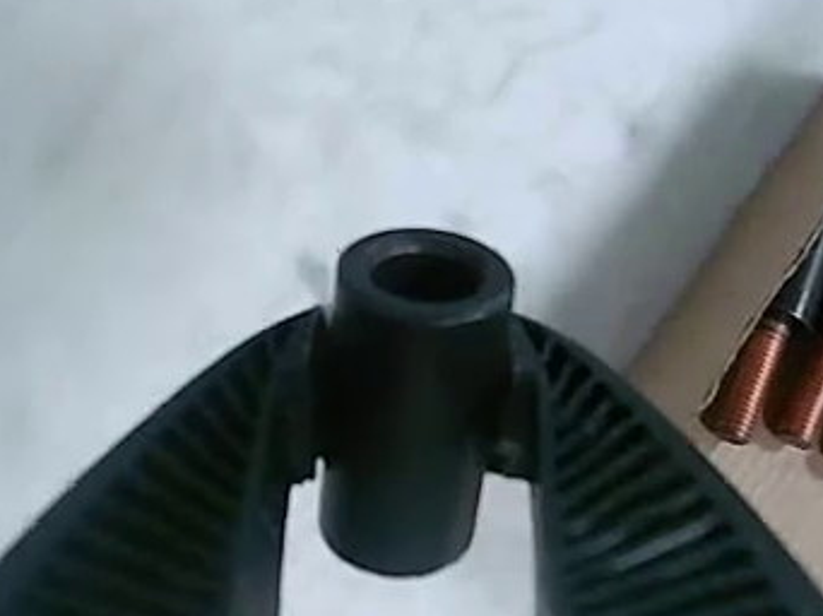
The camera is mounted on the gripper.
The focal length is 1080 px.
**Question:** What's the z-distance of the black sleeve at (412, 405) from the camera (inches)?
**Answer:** 4.7 inches

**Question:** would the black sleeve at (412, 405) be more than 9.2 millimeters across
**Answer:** Yes

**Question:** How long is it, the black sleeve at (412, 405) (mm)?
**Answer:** 42 millimeters

